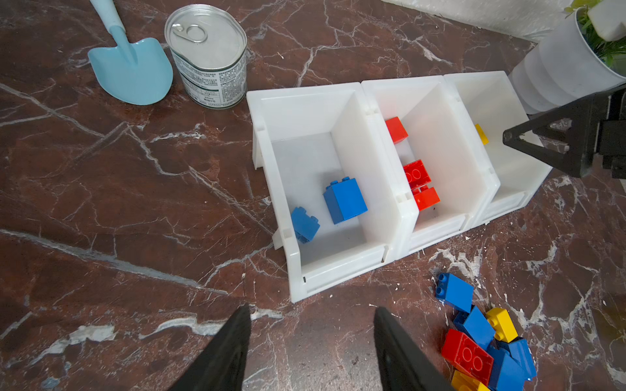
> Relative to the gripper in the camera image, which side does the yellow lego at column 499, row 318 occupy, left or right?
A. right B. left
A. right
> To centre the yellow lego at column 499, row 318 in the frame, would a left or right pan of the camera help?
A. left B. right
B. right
